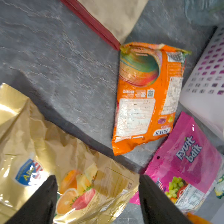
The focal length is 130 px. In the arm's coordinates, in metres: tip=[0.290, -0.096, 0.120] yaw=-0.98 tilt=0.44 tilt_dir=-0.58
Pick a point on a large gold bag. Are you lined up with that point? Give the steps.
Large gold bag: pixel (12, 155)
Where the gripper would land: (67, 125)
Error right in the picture ≈ -0.067 m
Error up in the picture ≈ -0.008 m
Picture right, in the arm's axes = (cos(yaw), sin(yaw)) = (cos(-0.98), sin(-0.98)) = (0.557, -0.830)
Picture up, in the arm's axes = (-sin(yaw), cos(yaw)) = (0.830, 0.557)
Move = error right × picture right + error up × picture up = -0.067 × (0.557, -0.830) + (-0.008) × (0.830, 0.557) = (-0.044, 0.051) m
New position = tip + move = (0.290, -0.096) + (-0.044, 0.051) = (0.246, -0.045) m
Length of the move = √((-0.044)² + 0.051²) = 0.067 m
Lined up (within 0.02 m)? 0.067 ≥ 0.02, so no
